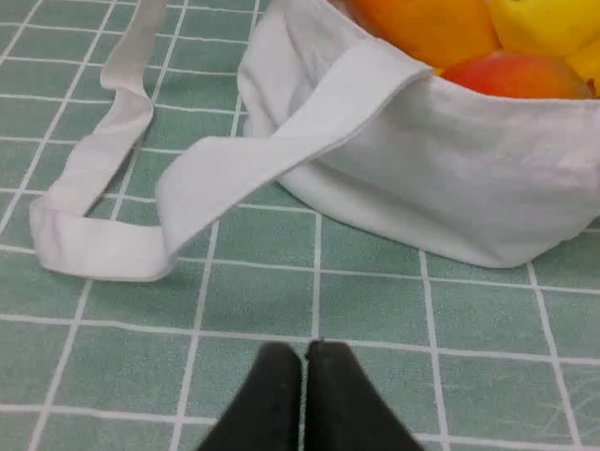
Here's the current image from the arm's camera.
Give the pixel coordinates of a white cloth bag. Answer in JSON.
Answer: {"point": [468, 169]}
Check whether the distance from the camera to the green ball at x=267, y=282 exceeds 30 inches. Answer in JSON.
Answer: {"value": null}
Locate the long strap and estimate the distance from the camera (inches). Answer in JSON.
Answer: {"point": [88, 172], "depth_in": 14}
